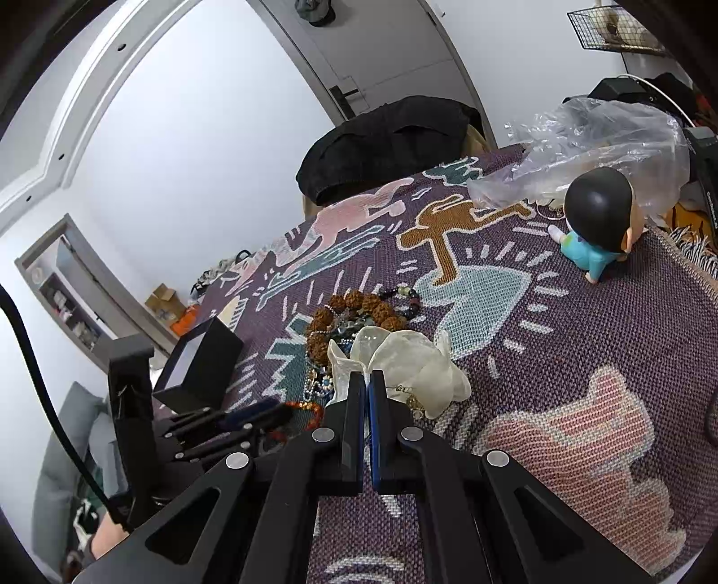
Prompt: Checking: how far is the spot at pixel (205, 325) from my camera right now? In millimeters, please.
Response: 350 mm

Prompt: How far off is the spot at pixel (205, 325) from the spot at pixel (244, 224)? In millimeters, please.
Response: 1728 mm

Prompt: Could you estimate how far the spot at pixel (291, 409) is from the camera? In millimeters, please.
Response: 232 mm

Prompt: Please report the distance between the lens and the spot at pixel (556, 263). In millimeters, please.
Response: 199 mm

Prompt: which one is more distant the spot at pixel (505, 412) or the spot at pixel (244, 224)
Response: the spot at pixel (244, 224)

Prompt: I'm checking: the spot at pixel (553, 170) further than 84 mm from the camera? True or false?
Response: true

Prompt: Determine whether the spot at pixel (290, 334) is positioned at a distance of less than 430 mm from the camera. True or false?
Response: true

